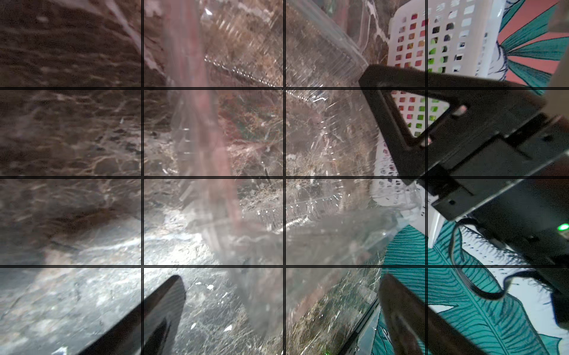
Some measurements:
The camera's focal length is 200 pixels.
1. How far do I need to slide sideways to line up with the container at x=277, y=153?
Probably 0.2 cm left.
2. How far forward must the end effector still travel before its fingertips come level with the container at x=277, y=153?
10.6 cm forward.
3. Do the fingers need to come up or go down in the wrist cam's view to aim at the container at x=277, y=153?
The gripper should go up.
